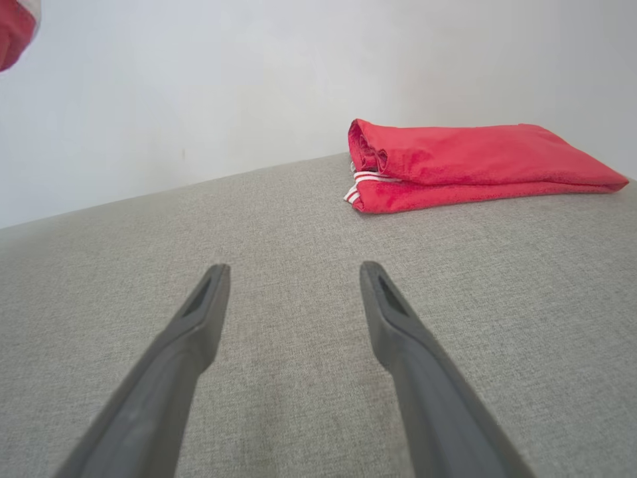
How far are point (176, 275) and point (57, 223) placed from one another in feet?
0.750

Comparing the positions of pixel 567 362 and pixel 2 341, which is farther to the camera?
pixel 2 341

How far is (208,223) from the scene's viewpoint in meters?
0.294

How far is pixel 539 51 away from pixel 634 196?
41.5cm

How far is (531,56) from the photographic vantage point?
1.820 ft

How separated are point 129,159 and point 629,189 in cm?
64.6

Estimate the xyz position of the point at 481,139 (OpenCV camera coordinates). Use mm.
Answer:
(146, -89, 301)

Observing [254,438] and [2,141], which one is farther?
[2,141]

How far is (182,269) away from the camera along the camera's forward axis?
238mm

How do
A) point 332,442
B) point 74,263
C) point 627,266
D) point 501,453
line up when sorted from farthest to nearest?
point 74,263 > point 627,266 > point 332,442 > point 501,453

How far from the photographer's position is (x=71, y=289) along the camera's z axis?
23.6 cm

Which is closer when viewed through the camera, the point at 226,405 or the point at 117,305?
the point at 226,405

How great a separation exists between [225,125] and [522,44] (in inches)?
19.60

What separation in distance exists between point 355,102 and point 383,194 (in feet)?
1.127

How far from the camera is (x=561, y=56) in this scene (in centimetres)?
55.9

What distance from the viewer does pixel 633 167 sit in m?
0.687

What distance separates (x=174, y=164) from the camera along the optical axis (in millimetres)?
561

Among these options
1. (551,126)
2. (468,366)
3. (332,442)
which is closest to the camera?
(332,442)

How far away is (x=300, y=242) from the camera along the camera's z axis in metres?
0.248

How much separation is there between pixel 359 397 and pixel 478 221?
164 millimetres

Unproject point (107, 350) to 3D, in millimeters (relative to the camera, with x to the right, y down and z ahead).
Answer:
(-126, 66, 184)

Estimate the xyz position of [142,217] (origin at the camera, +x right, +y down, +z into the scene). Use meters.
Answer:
(-0.180, -0.022, 0.328)

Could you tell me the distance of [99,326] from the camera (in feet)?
0.654
